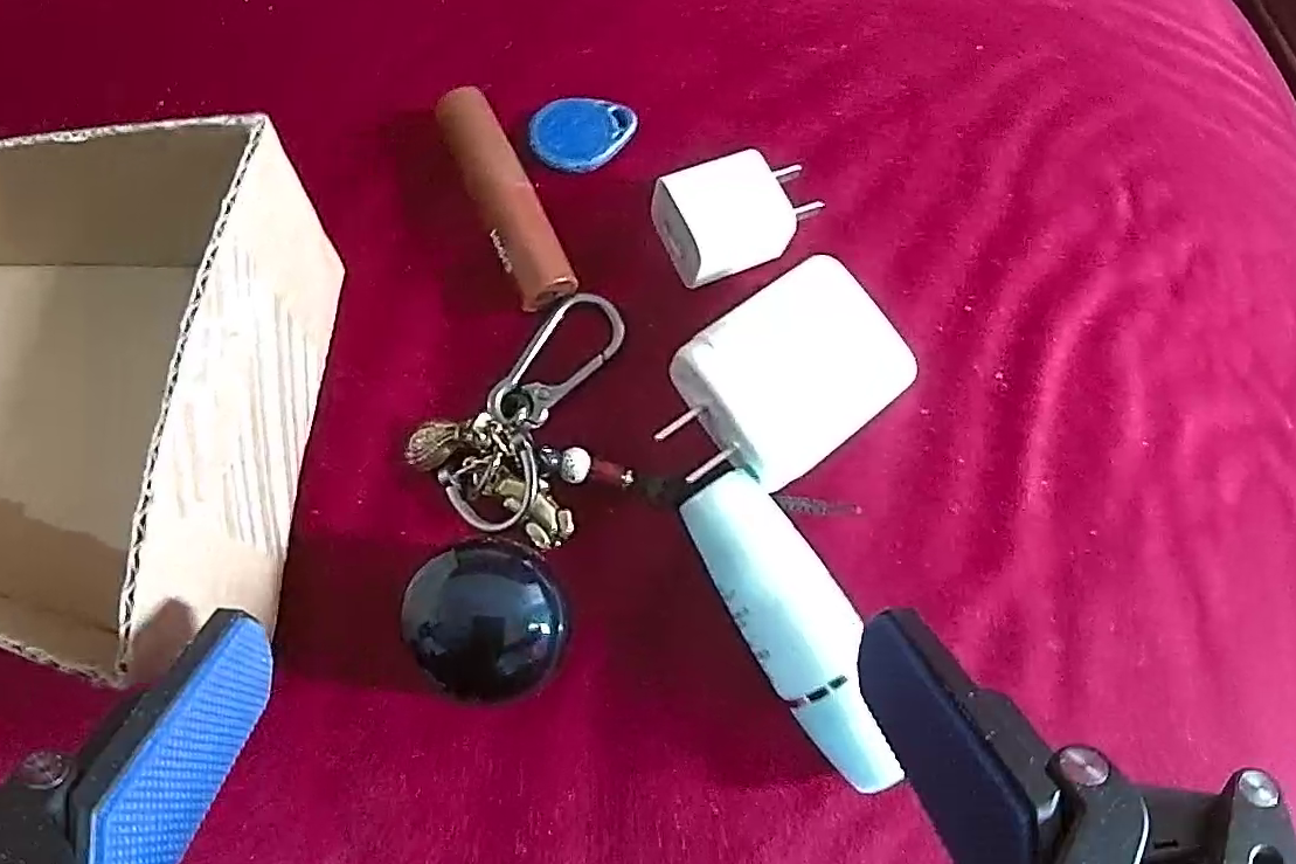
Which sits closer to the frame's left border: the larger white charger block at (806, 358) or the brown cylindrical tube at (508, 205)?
the brown cylindrical tube

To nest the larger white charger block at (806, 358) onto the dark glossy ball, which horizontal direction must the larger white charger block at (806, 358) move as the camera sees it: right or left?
left

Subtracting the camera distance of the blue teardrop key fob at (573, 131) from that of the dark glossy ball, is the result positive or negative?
negative

